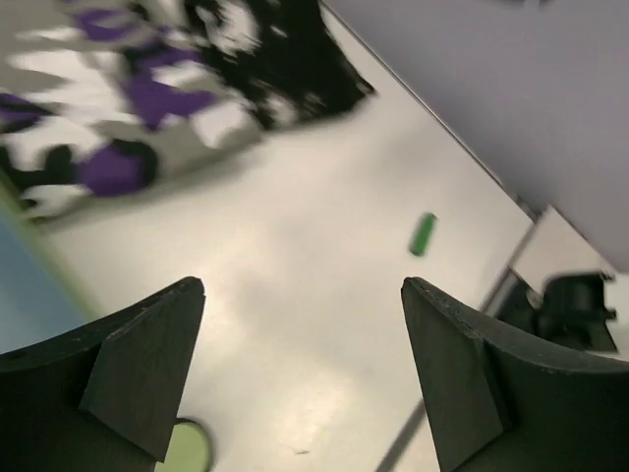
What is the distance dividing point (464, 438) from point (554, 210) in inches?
27.77

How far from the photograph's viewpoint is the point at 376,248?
1.645 ft

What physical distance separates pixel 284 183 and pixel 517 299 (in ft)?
1.231

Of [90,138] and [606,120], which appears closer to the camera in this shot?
[90,138]

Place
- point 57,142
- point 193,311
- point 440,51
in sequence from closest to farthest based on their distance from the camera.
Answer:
point 193,311, point 57,142, point 440,51

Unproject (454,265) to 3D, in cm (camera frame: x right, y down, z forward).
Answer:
(19.3, 3.4, 53.9)

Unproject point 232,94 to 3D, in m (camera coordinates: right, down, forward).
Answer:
(-0.094, -0.163, 0.425)

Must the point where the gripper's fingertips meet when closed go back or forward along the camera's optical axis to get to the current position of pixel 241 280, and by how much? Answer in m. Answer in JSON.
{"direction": "forward", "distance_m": 0.264}

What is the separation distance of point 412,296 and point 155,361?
0.086m

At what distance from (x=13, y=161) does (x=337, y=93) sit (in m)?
0.377

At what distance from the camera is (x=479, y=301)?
1.737 ft

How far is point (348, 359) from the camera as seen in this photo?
0.423m

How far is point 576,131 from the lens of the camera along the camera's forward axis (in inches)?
23.27

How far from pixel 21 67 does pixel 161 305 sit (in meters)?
0.402

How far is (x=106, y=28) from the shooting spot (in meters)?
0.427

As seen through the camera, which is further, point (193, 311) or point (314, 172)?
point (314, 172)

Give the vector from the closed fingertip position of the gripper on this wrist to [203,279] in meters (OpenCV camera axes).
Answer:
(-0.112, 0.023, 0.250)

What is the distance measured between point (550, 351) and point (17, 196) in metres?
0.387

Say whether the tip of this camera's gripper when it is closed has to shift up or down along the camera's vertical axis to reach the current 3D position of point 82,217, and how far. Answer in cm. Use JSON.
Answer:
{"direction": "up", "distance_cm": 4.0}

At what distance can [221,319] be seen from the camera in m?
0.390

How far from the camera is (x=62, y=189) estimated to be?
33.3cm

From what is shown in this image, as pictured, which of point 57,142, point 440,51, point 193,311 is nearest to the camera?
point 193,311

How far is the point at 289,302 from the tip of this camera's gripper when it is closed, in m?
0.281

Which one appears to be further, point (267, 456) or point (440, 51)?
point (440, 51)

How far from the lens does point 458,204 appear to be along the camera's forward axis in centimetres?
59.5

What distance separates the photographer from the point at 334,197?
1.671 ft

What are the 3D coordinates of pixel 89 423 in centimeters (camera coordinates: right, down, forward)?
(-4.6, 3.7, 7.7)
